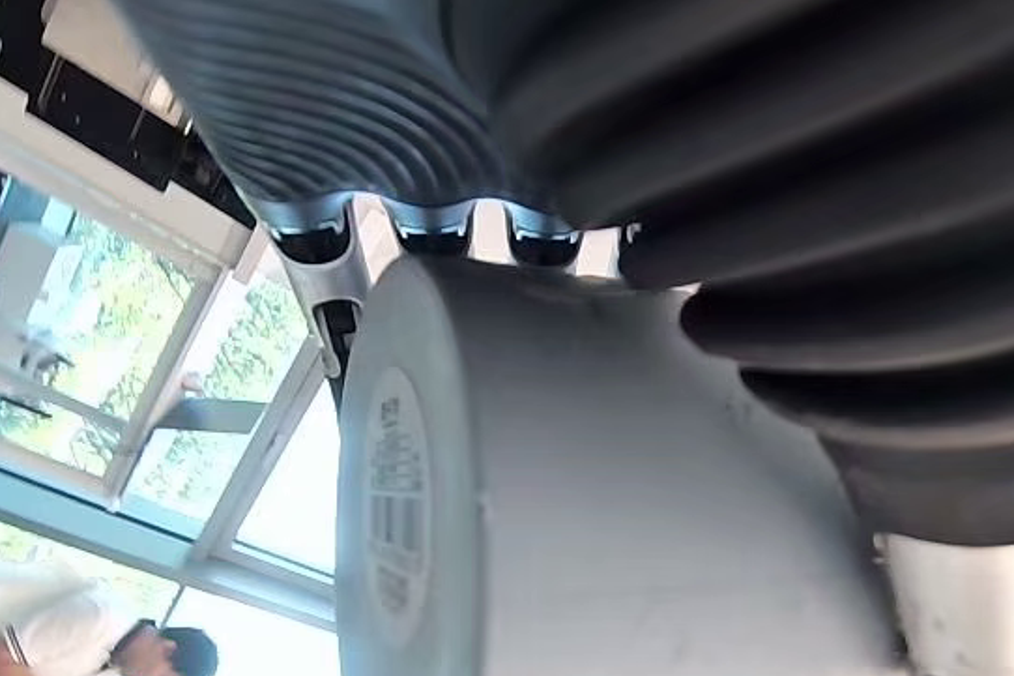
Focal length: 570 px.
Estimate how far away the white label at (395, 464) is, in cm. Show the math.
True size ≈ 4.2 cm
Opposite edges: (393, 367), (400, 644)
Size in the image = √((400 − 393)² + (644 − 367)²) = 277 px
Depth = focal length × true size ÷ size in the image = 570 × 4.2 ÷ 277 = 8.6 cm
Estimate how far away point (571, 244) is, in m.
0.127
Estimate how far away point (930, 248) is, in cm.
5.0
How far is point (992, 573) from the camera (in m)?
0.067
